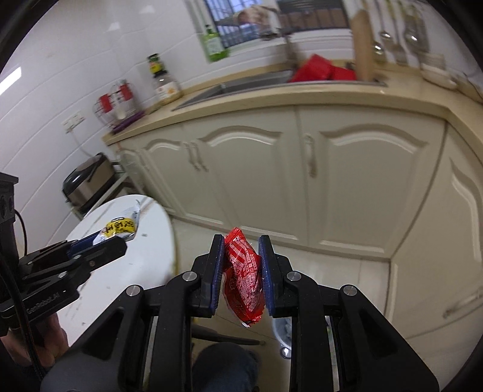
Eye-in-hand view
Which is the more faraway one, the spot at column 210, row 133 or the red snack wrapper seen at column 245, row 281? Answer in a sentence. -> The farther one is the spot at column 210, row 133.
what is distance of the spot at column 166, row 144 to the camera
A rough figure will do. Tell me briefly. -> 77 cm from the camera.
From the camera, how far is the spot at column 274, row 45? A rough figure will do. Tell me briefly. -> Depth: 75 cm.
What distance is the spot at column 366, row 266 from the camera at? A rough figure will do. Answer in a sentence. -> Its depth is about 75 cm.
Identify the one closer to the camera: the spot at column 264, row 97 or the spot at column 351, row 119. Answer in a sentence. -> It's the spot at column 351, row 119.
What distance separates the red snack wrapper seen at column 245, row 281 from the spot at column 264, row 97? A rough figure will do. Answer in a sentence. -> I'd say 46 cm.
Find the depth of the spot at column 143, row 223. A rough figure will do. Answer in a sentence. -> The depth is 34 cm.
